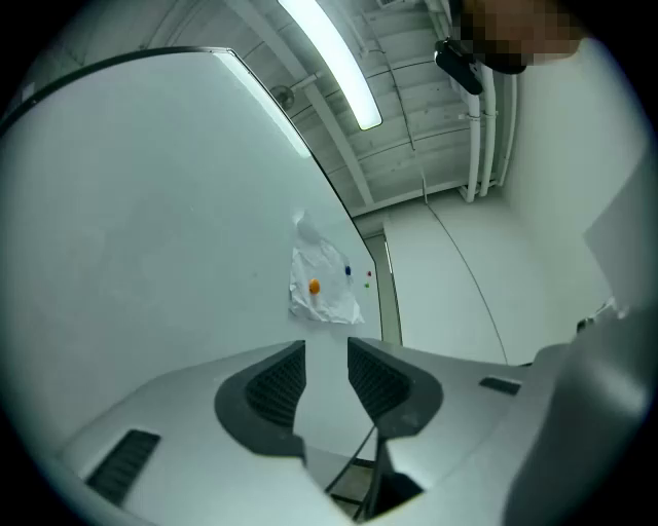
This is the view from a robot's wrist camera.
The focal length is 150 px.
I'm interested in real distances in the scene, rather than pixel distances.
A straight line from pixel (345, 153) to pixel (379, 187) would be 0.57 m long.
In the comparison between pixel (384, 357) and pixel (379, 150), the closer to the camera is pixel (384, 357).
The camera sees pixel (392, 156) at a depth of 1.32 m.
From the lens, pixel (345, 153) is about 1.30 m away.
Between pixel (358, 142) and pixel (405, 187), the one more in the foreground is pixel (358, 142).
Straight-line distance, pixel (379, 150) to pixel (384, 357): 1.73 m.
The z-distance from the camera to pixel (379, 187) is 1.63 m.
